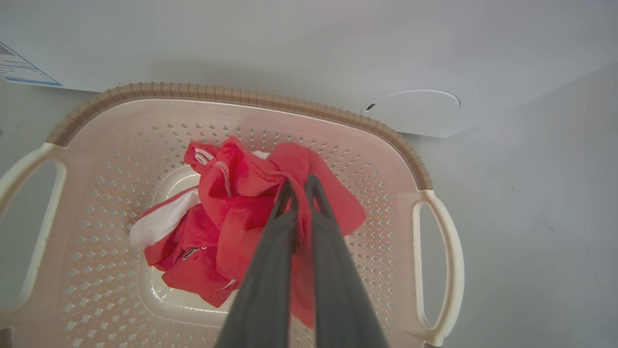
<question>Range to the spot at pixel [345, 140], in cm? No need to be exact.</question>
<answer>It's roughly 24 cm from the lens.</answer>
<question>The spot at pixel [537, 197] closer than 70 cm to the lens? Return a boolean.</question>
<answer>True</answer>
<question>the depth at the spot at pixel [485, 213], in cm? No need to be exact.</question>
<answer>Maybe 40 cm.</answer>
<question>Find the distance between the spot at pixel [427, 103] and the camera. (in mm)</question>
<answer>Approximately 268 mm.</answer>
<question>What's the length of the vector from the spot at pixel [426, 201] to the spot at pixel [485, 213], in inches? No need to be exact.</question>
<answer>Looks like 11 in.</answer>
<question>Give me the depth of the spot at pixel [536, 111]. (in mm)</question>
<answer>Its depth is about 490 mm.</answer>
